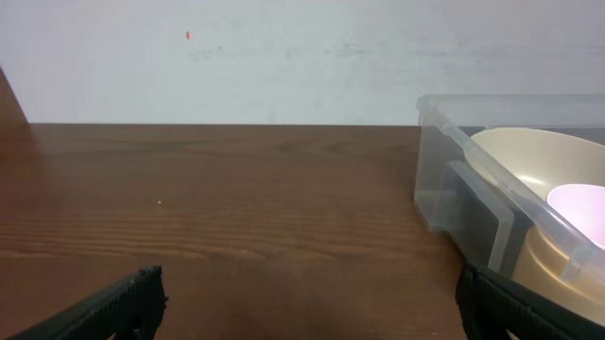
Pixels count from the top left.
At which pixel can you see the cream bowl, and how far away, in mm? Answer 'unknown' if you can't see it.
(539, 155), 355mm
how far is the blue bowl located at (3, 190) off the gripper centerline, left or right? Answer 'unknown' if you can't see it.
unknown
